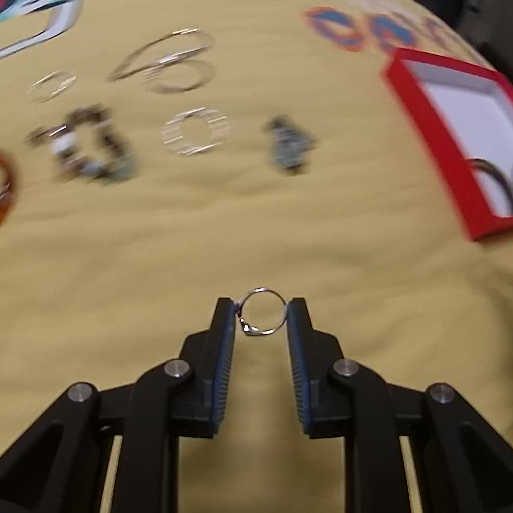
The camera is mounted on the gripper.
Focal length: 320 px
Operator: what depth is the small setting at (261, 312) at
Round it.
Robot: Approximately 0.17 m.
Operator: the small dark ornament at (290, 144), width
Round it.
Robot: Approximately 0.04 m.
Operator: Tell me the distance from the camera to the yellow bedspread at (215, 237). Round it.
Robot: Approximately 0.19 m.
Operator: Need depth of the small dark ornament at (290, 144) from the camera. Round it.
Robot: Approximately 0.23 m.
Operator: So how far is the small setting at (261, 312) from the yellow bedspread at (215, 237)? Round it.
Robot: Approximately 0.05 m.
